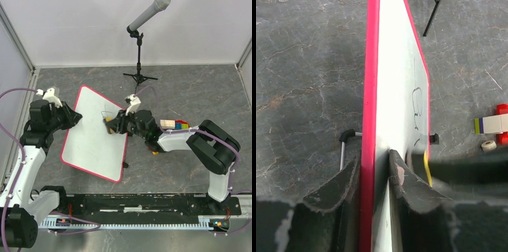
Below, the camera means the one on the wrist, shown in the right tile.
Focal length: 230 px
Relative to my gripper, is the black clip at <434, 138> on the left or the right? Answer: right
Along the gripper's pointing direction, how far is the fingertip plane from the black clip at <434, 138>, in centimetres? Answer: approximately 14.3 centimetres
